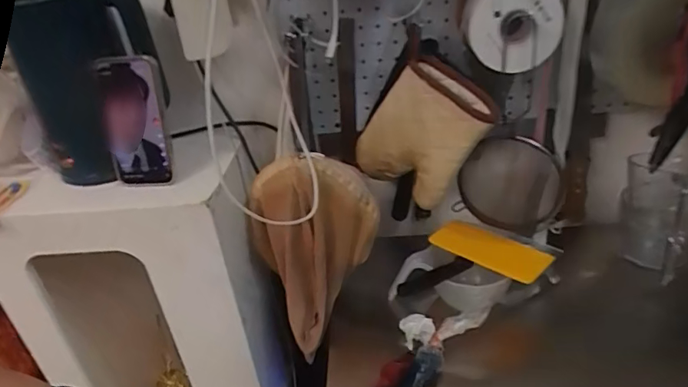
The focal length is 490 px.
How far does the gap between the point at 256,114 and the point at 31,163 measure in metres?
0.34

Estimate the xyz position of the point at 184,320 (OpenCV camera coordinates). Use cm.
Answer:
(-23.0, 18.4, 71.1)

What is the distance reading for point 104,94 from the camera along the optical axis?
621 millimetres

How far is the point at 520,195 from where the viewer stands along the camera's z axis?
2.498 feet

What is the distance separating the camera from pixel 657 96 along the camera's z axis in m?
0.79

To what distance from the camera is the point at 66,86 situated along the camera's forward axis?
0.63 metres

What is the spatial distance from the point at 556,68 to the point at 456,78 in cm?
12.4

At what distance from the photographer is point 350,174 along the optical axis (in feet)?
2.22

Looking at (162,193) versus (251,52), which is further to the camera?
(251,52)

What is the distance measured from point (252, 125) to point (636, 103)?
626mm

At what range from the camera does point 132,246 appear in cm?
64.9

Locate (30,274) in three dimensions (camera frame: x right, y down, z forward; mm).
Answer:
(-431, 111, 675)

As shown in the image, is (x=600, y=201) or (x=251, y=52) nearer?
(x=251, y=52)

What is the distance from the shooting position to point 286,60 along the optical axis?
25.25 inches

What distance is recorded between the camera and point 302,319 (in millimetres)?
705

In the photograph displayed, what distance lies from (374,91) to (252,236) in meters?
0.30

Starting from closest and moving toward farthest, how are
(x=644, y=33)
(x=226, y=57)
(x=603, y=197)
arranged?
(x=644, y=33)
(x=226, y=57)
(x=603, y=197)

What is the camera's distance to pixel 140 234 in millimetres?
642

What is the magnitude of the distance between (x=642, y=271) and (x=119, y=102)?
822mm

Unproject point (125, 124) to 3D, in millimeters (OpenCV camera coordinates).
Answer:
(-281, -89, 632)

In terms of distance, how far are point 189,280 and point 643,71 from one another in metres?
0.73

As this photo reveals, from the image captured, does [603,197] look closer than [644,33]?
No

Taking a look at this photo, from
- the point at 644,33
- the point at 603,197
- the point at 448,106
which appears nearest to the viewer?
the point at 448,106
